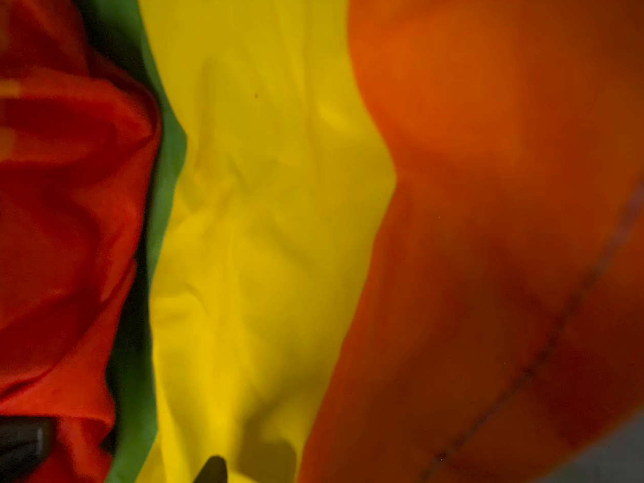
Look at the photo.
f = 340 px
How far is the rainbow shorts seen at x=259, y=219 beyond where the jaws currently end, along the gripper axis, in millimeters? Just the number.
28
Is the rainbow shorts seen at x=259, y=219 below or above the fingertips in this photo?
above
